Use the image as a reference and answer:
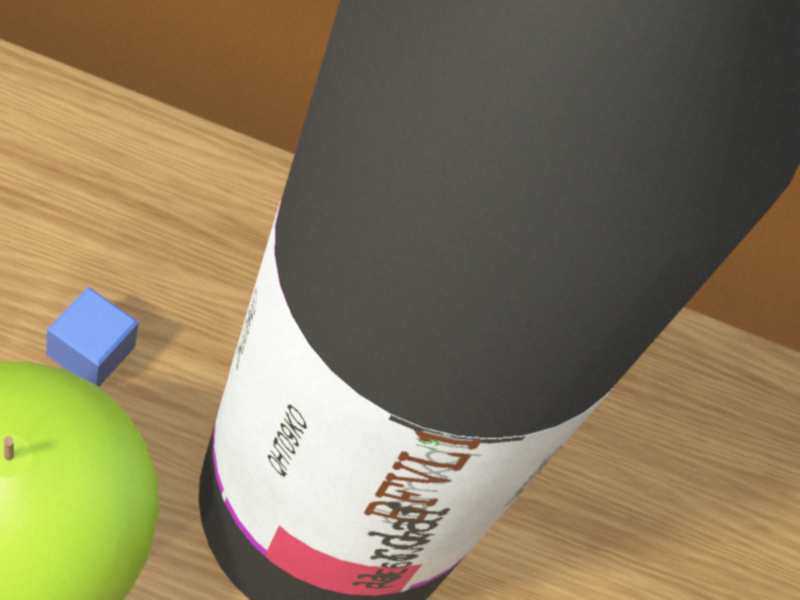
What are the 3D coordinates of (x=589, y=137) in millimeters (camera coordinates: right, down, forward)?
(29, -25, 210)

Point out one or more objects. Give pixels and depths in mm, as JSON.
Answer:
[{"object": "cube", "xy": [91, 337], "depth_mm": 425}]

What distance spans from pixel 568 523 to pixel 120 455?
0.165 meters

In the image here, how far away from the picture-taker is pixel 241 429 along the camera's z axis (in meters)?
0.352

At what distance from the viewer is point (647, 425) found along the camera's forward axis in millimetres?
481

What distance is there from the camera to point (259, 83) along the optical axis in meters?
1.404

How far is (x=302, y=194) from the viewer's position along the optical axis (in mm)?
269

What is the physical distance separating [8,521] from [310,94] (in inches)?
43.60

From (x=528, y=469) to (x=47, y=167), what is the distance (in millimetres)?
234

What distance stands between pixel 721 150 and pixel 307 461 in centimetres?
14.4

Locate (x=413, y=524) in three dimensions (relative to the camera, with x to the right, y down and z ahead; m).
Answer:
(0.003, 0.055, 0.334)

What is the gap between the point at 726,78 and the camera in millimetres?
209

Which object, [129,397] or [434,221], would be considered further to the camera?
[129,397]

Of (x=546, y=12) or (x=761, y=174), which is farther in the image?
(x=761, y=174)

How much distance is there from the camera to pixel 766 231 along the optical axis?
147.0 cm

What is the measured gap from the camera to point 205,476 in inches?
16.22

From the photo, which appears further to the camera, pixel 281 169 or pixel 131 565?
pixel 281 169

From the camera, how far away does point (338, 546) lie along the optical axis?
35.4 centimetres
